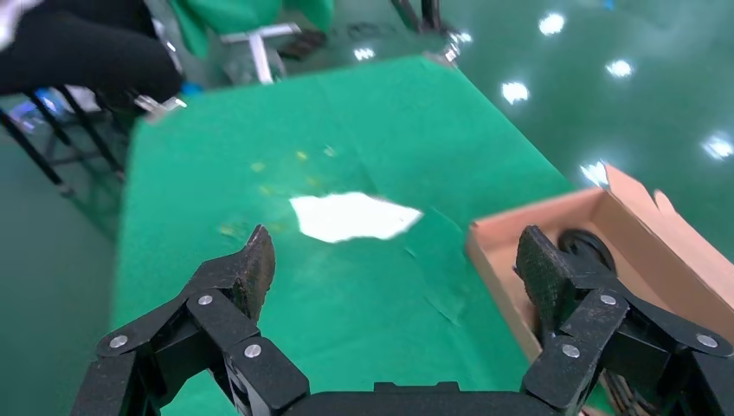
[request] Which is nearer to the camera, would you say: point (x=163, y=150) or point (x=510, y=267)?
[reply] I'd say point (x=510, y=267).
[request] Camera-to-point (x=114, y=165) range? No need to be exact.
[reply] The camera is 1.6 m from point (x=114, y=165).
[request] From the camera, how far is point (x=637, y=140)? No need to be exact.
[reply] Roughly 1.7 m.
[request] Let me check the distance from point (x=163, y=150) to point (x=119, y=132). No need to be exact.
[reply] Around 1.5 m.
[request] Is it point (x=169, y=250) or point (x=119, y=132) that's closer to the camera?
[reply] That would be point (x=169, y=250).
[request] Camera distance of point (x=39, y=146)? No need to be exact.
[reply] 1.7 m, roughly.
